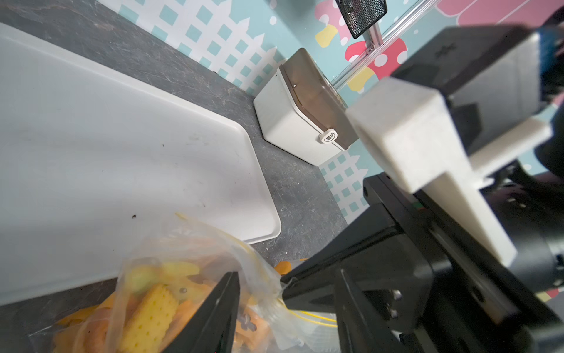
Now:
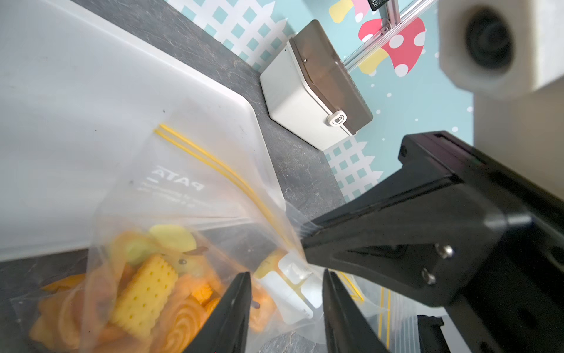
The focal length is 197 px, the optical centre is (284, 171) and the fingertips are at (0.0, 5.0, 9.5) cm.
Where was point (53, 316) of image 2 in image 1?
[67, 347]
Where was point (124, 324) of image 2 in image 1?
[130, 351]
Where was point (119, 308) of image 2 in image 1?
[126, 337]
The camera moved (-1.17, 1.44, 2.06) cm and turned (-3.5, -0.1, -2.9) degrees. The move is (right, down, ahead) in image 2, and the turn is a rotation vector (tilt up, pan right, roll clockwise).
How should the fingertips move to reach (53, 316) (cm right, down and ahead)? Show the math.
Same point in image 1: (67, 347)
Lens distortion: small
Corrected for the turn = (67, 347) rotated by (3.5, 0.1, 2.9) degrees = (70, 316)
Disparity in x = 70 - 53 = 17 px
Pixels from centre = 70 - 284 = -214 px
Depth = (focal length · move right - pixels from centre · move ahead) / disparity = (197 · (-1.17) - (-214) · 2.06) / 17 = (-230.49 - (-440.84)) / 17 = 210.35 / 17 = 12.4 cm
Right of the camera ≈ -14.5 cm
Down from the camera ≈ 8.5 cm
Offset = (right, down, depth) - fingertips = (-14.5, 8.5, 12.4) - (0.0, 5.0, 9.5) = (-14.5, 3.5, 2.9) cm
Between the fingers? no
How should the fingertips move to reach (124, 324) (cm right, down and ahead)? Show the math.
Same point in image 1: (130, 351)
Lens distortion: small
Corrected for the turn = (130, 351) rotated by (3.5, 0.1, 2.9) degrees = (130, 322)
Disparity in x = 130 - 124 = 6 px, too small to triangulate
Estimated depth ≈ 12.3 cm
Right of the camera ≈ -10.0 cm
Down from the camera ≈ 8.9 cm
Offset = (right, down, depth) - fingertips = (-10.0, 8.9, 12.3) - (0.0, 5.0, 9.5) = (-10.0, 3.9, 2.8) cm
Between the fingers? no
